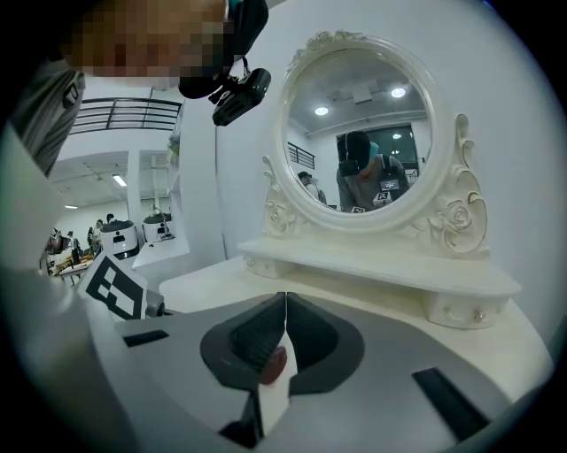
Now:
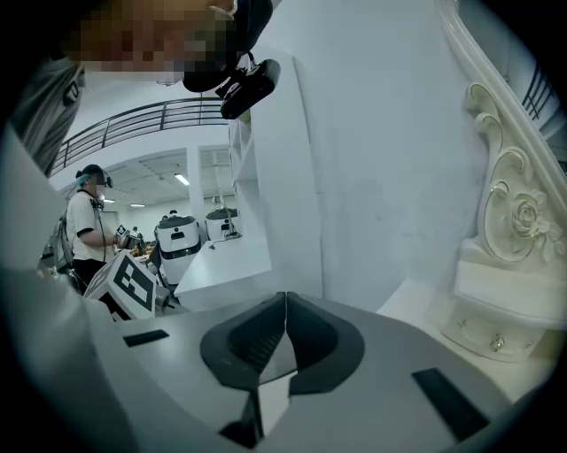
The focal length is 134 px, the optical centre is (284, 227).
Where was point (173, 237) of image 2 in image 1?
[114, 241]
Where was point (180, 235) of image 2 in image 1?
[121, 239]
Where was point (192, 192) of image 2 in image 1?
[130, 195]
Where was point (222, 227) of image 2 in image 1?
[158, 231]
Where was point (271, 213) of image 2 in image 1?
[198, 216]
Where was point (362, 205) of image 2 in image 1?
[255, 209]
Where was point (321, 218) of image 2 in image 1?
[235, 219]
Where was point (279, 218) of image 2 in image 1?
[204, 219]
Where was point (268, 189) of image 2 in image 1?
[196, 198]
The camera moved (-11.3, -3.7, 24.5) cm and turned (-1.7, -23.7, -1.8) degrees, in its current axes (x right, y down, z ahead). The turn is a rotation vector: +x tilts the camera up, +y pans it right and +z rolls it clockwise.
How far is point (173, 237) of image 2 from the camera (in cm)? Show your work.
In image 1: (114, 241)
Lens distortion: too large to triangulate
Depth ≈ 145.9 cm
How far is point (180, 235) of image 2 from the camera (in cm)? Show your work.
In image 1: (121, 239)
Lens distortion: too large to triangulate
Depth ≈ 151.1 cm
